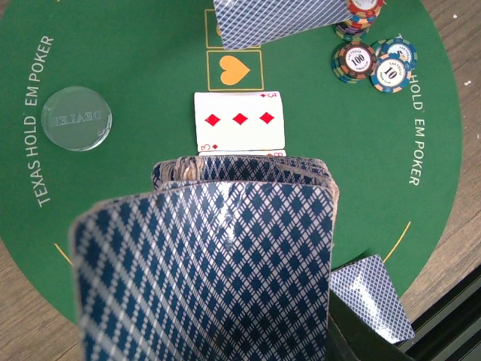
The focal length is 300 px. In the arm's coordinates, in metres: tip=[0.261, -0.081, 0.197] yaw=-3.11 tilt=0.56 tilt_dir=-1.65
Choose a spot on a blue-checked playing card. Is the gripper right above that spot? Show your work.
Blue-checked playing card: pixel (249, 22)
Where the gripper would land: (231, 244)
Gap right in the image ≈ 0.010 m
Gap up in the image ≈ 0.147 m
Image right, in the arm's axes = (cos(yaw), sin(yaw)) = (cos(-3.11), sin(-3.11)) = (-1.000, -0.032)
Image up, in the arm's axes = (-sin(yaw), cos(yaw)) = (0.032, -1.000)
Move = gap right × image right + gap up × image up = 0.010 × (-1.000, -0.032) + 0.147 × (0.032, -1.000) = (-0.005, -0.147) m
New position = tip + move = (0.261, -0.081) + (-0.005, -0.147) = (0.256, -0.228) m
Length of the move = √((-0.005)² + (-0.147)²) = 0.147 m
Lined up (within 0.02 m)? 0.147 ≥ 0.02, so no
